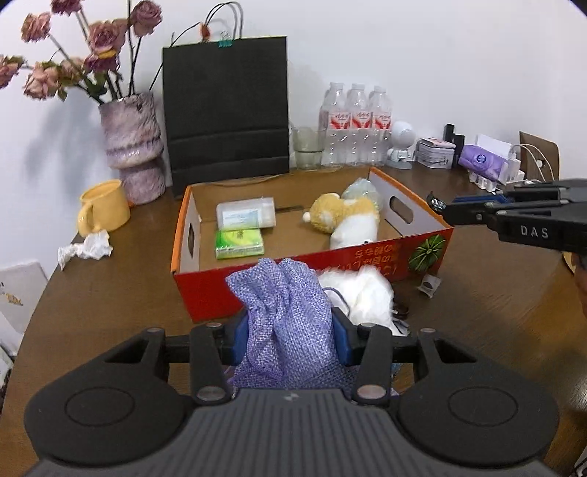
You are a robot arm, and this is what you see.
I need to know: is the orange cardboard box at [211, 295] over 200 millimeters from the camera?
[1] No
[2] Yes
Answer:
2
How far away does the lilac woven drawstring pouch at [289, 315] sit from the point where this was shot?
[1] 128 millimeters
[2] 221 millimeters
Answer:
1
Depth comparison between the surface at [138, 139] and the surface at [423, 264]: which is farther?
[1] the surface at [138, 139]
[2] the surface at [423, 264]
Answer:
1
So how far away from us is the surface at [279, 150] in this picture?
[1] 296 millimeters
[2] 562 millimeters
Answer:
2
